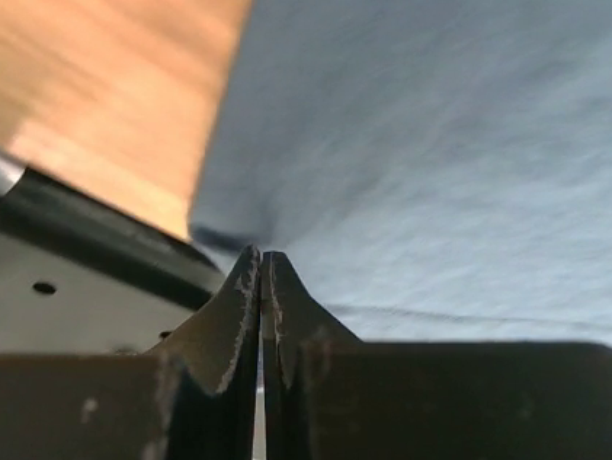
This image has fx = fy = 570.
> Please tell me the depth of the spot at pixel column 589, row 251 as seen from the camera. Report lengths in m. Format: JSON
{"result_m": 0.174}
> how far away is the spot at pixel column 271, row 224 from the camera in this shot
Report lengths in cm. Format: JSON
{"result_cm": 15.4}
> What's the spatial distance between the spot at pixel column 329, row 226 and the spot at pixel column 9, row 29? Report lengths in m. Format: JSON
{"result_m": 0.090}
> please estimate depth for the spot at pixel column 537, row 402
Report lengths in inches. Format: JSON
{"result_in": 1.3}
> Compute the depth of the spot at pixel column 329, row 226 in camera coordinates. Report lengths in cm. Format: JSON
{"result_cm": 15.6}
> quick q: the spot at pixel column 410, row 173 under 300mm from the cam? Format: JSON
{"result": true}
